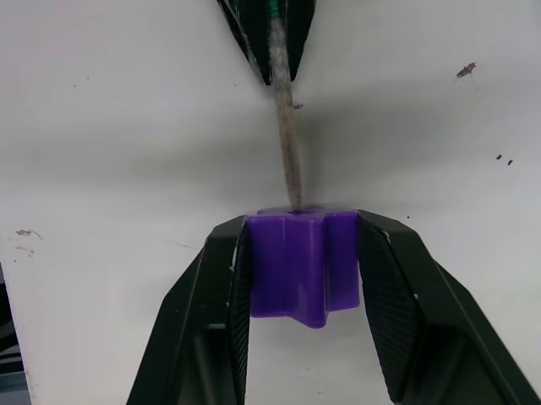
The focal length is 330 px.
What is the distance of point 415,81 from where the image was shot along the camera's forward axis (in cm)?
11.1

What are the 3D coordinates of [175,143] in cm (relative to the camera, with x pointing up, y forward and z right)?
(1.8, 10.6, -3.0)

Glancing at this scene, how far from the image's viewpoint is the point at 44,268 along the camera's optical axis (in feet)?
0.35

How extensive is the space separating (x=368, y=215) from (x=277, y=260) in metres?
0.03

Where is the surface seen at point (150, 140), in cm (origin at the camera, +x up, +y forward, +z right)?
(1.9, 10.6, -3.8)

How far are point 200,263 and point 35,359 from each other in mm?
83

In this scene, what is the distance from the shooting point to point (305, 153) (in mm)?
108

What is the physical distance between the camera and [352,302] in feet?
0.30

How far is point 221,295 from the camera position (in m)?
0.06

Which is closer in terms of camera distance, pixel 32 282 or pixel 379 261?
pixel 379 261

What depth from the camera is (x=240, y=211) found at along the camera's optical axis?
10.8cm

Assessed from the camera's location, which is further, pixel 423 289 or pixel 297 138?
pixel 297 138

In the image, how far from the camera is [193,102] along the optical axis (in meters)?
0.11

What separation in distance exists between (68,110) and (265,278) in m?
0.08

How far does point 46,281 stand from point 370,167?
113mm

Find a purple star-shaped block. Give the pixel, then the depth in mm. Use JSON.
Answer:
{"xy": [300, 266], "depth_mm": 86}

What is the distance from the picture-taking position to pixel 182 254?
0.355ft
